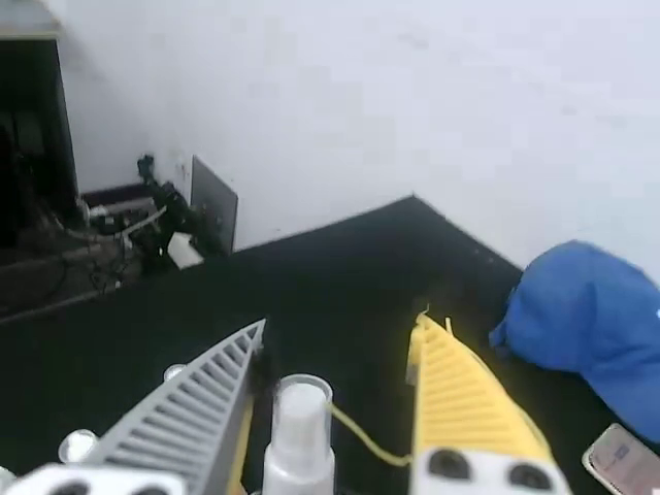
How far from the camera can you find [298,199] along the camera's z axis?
1.198 meters

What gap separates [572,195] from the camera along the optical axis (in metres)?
0.667

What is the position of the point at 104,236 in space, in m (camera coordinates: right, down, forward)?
(-0.792, -0.018, 1.746)

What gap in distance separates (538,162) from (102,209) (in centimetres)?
165.9

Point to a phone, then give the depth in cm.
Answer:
[619,454], 46.1 cm

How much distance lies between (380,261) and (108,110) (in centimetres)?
144.5

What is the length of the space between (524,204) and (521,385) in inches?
12.13

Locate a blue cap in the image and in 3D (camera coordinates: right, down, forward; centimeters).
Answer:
(588, 321), at (29.6, 8.7, 51.6)

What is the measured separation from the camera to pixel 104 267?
1620 millimetres

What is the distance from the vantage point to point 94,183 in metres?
1.830

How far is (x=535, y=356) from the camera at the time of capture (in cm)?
54.0

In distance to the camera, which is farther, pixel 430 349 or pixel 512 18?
pixel 512 18

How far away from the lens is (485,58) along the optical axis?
71.7cm

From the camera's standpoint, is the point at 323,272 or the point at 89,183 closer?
the point at 323,272

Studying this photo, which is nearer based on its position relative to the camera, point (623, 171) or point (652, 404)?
point (652, 404)

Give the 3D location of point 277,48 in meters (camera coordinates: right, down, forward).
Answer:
(-0.095, -0.456, 1.113)

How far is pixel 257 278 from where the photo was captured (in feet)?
1.984

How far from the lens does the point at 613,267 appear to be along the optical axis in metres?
0.524

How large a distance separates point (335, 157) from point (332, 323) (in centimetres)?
55.8
